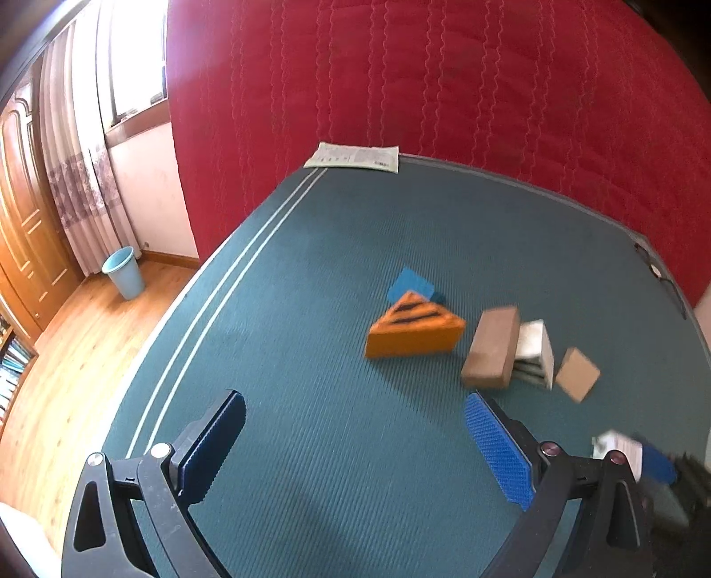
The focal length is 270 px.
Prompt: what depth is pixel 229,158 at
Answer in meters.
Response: 0.517

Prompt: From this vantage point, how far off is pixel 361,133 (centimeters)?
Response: 43.6

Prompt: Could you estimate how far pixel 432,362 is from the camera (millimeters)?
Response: 168

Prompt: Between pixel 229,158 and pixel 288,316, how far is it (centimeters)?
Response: 54.9

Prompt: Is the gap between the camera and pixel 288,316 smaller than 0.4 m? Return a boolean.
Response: True

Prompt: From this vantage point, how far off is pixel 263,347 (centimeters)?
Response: 17.2

